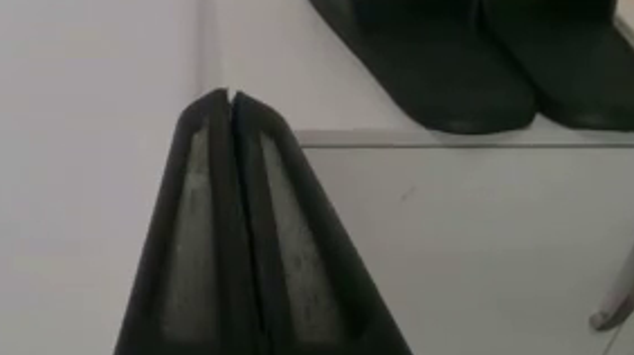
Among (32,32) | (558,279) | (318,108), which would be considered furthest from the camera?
(32,32)

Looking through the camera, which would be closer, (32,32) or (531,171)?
(531,171)

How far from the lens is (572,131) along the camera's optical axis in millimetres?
316

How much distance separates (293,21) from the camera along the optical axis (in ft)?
1.17

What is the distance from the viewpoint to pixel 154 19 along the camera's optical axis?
49.0 cm

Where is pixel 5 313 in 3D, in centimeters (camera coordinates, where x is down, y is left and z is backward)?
(12.8, 28.9, -63.9)

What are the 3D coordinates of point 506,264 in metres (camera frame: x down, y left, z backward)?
(0.039, -0.084, -0.358)

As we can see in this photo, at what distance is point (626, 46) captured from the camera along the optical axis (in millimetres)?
350

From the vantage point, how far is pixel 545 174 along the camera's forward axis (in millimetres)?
325

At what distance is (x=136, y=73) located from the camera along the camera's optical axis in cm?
51.2

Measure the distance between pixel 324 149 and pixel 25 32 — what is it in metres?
0.29

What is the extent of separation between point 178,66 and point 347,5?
0.21 metres

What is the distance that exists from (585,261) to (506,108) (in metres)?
0.10

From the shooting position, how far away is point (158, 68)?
0.51 metres

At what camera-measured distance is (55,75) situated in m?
0.50

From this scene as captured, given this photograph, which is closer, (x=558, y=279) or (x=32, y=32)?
(x=558, y=279)

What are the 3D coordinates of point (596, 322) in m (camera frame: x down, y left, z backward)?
(0.071, -0.135, -0.395)

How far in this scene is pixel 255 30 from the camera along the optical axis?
0.34 meters

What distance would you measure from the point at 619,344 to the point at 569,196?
122mm

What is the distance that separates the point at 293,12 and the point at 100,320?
1.375 ft

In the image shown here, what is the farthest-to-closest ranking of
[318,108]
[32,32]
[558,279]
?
[32,32]
[558,279]
[318,108]

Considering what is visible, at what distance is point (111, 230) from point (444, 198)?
1.173 feet
